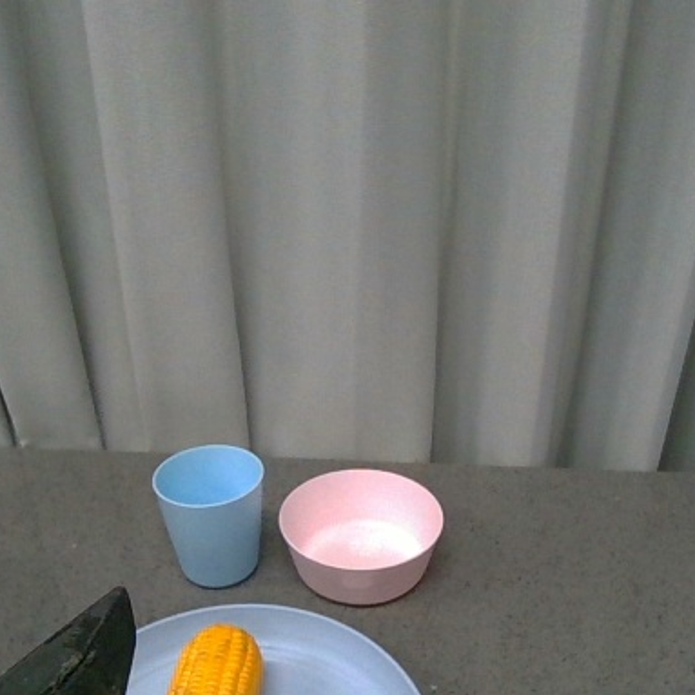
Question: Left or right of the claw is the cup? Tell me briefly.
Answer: The cup? left.

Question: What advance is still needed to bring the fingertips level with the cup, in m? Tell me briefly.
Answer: 0.320 m forward.

